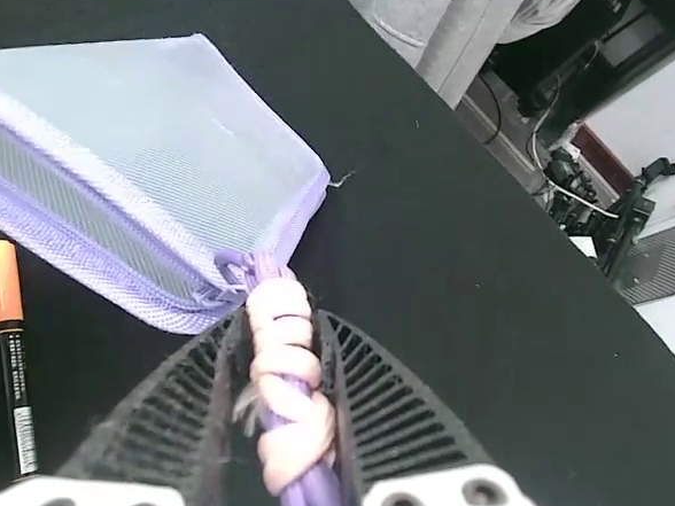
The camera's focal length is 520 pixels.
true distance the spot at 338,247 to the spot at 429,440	0.239m
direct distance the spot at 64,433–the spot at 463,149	0.314m
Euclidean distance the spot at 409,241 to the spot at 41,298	0.217m
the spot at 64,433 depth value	0.237m
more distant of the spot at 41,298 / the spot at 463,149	The spot at 463,149
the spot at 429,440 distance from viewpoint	0.091m
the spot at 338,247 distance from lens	0.326m
